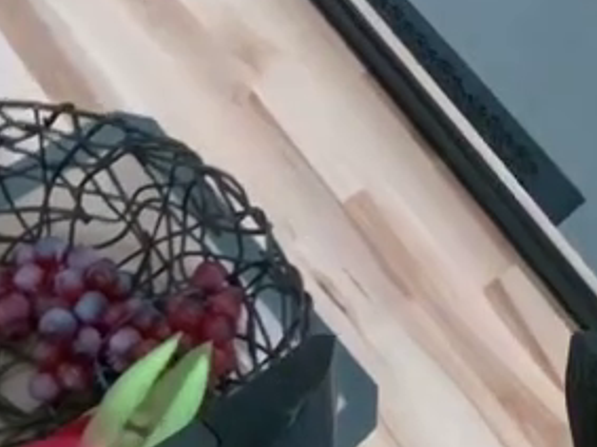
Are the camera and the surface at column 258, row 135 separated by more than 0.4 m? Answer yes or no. yes
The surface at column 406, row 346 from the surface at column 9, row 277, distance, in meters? 0.26 m
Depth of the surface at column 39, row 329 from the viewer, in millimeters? 427 mm
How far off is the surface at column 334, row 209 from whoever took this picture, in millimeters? 526 mm
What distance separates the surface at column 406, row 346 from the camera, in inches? 19 in
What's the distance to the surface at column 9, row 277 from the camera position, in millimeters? 427 mm
